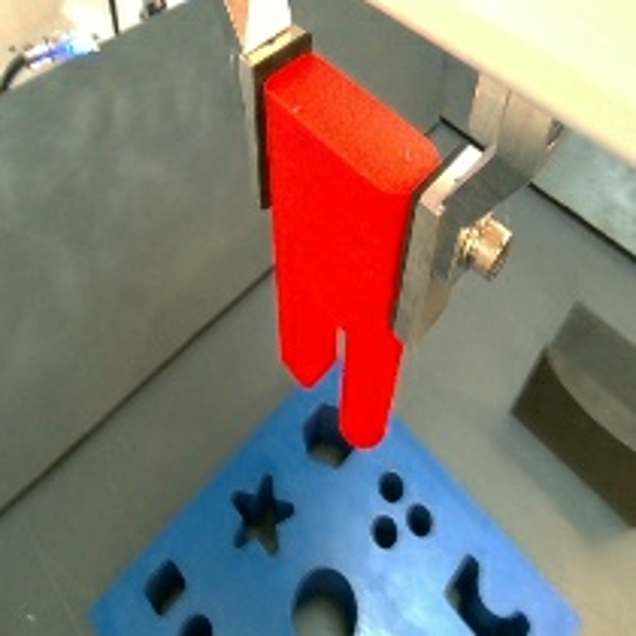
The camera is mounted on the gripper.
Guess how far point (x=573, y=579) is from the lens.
14.7 inches
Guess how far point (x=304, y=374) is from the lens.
8.2 inches
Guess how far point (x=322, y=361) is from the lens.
8.1 inches
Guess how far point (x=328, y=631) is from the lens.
13.5 inches
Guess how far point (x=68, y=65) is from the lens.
15.5 inches
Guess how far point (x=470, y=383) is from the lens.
18.2 inches
